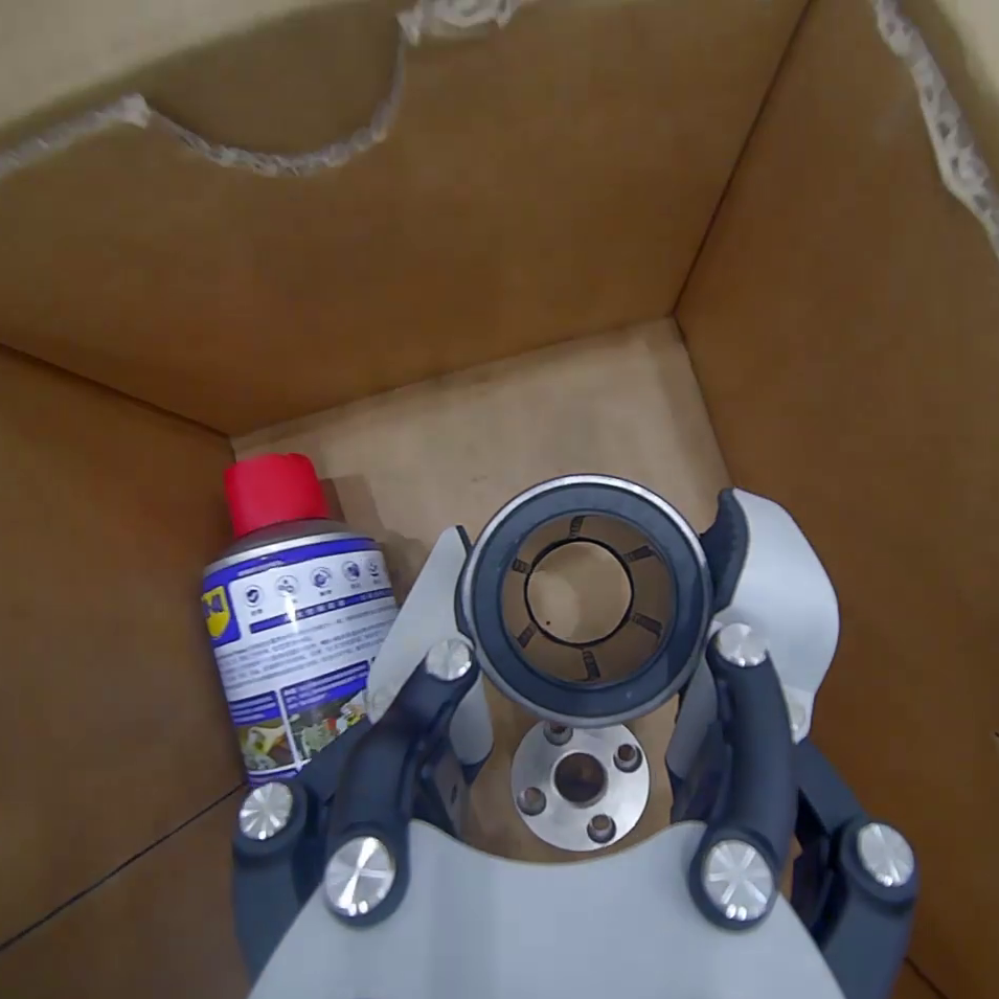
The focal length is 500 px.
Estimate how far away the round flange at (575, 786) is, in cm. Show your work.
True size ≈ 5.4 cm
Endpoints: (511, 785), (647, 789)
Apparent size = √((647 - 511)² + (789 - 785)²) = 136 px
Depth = focal length × true size / apparent size = 500 × 5.4 / 136 = 19.9 cm
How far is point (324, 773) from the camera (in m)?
0.082
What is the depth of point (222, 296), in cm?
14.0
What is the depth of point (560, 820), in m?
0.197
